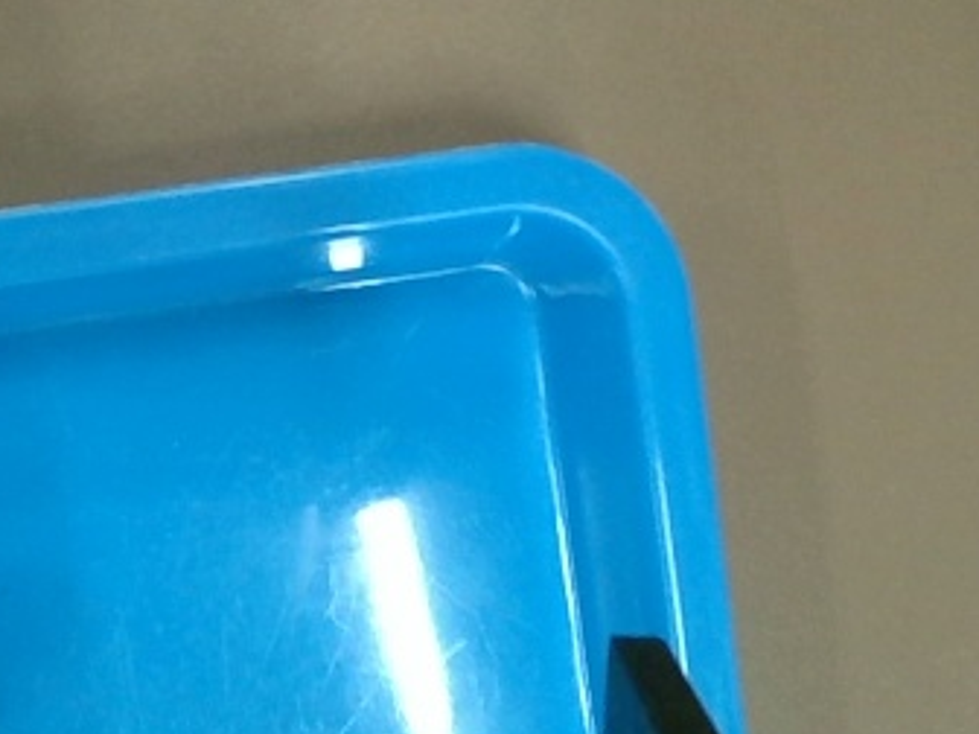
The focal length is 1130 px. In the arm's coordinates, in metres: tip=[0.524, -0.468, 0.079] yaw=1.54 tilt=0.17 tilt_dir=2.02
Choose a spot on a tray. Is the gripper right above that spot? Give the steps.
Tray: pixel (286, 479)
Going straight down, the gripper lands at: (239, 553)
Offset right in the image ≈ 0.011 m
Offset up in the image ≈ 0.015 m
Image right, in the arm's axes = (cos(yaw), sin(yaw)) = (cos(1.54), sin(1.54)) = (0.031, 1.000)
Image up, in the arm's axes = (-sin(yaw), cos(yaw)) = (-1.000, 0.031)
Move = offset right · image right + offset up · image up = 0.011 · (0.031, 1.000) + 0.015 · (-1.000, 0.031) = (-0.015, 0.011) m
New position = tip + move = (0.524, -0.468) + (-0.015, 0.011) = (0.509, -0.457) m
Distance to move = √((-0.015)² + 0.011²) = 0.019 m
Lined up (within 0.02 m)? 0.019 < 0.02, so yes
